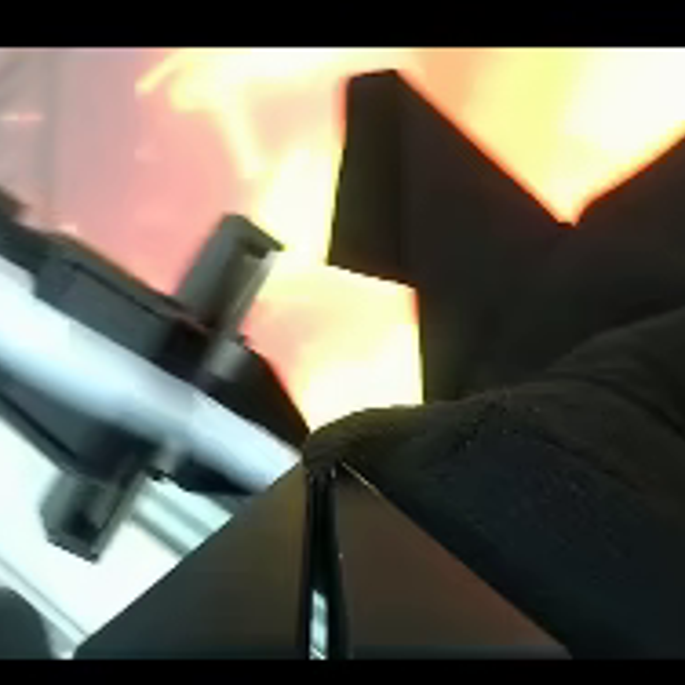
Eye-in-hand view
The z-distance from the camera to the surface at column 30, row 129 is 67.1 cm.
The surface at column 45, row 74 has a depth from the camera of 67.5 cm.
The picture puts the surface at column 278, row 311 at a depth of 53.7 cm.
